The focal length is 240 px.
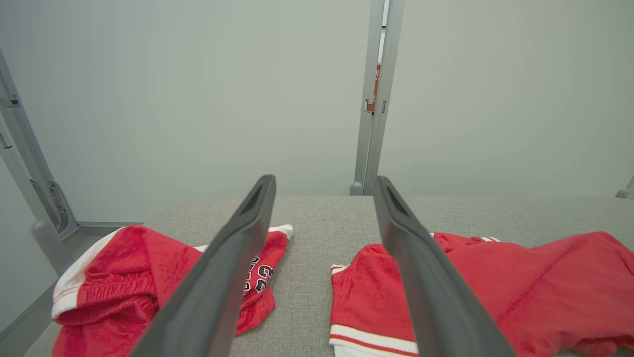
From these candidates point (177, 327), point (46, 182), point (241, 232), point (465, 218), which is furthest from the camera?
point (46, 182)

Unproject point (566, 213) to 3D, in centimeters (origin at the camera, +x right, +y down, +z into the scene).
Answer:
(46.8, 8.1, 43.0)

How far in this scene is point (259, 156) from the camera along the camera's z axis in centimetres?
73.2

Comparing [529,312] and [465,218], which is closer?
[529,312]

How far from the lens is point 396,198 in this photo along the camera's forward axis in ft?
0.296

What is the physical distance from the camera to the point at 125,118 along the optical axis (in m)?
0.672

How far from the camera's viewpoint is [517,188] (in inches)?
31.32

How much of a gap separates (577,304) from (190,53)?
0.821 meters

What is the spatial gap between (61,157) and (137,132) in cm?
28.9

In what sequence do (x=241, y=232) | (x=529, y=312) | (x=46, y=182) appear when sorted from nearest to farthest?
(x=241, y=232)
(x=529, y=312)
(x=46, y=182)

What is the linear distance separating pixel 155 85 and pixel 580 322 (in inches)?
34.79

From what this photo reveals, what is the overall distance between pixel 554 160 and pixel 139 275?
108.3 centimetres

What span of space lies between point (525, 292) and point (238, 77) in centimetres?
68.7

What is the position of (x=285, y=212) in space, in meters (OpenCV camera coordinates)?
(-0.053, 0.071, 0.411)

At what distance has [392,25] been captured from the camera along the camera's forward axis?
0.586 m

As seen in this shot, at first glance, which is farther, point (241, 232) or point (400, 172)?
point (400, 172)

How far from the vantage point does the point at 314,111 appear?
675 millimetres

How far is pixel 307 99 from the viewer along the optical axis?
0.662 meters

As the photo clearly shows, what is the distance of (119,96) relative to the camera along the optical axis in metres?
0.646

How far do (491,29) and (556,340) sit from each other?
67.9cm

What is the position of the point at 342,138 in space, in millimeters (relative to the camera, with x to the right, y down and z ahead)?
(77, -96, 711)

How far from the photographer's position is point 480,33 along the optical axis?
594mm

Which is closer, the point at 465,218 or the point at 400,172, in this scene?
the point at 465,218
